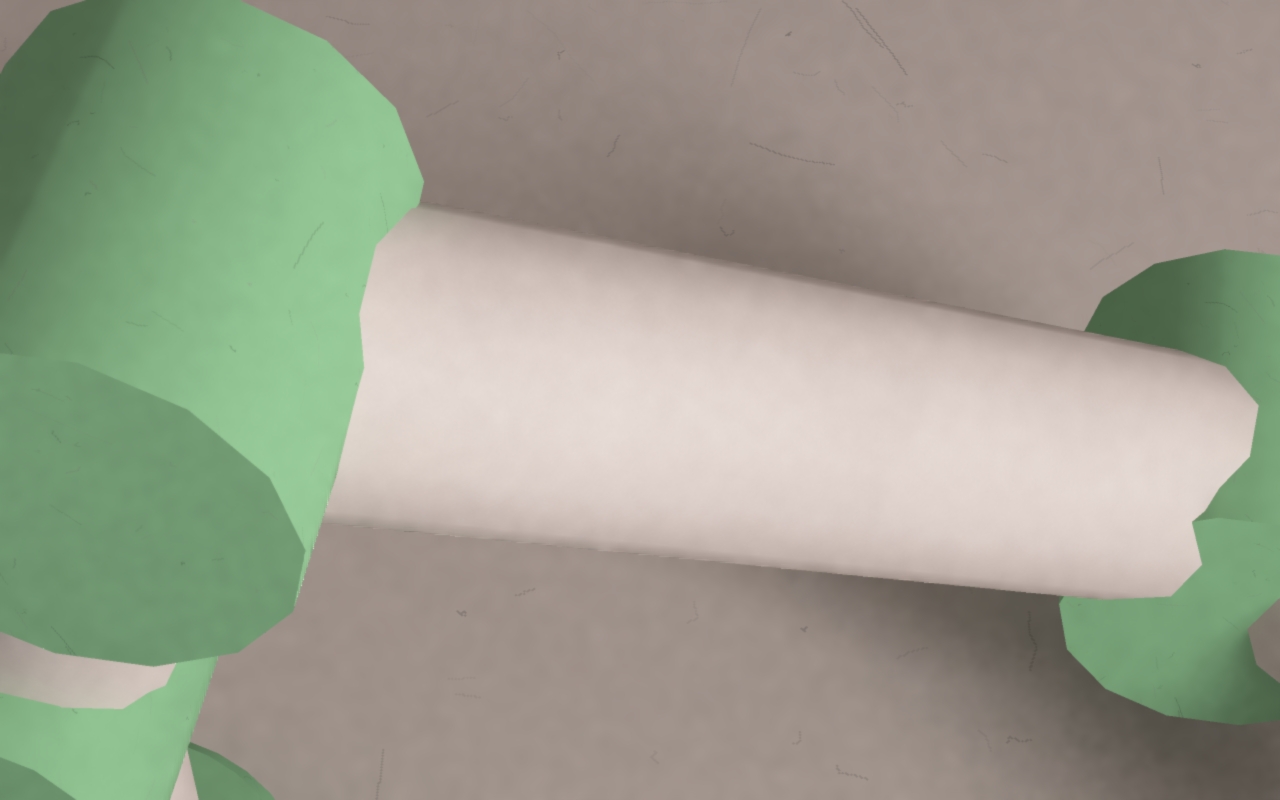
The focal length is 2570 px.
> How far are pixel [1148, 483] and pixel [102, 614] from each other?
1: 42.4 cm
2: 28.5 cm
2
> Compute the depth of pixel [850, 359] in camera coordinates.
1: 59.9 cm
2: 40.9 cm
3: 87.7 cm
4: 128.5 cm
1
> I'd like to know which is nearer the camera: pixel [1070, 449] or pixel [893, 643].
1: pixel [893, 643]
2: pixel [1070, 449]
2
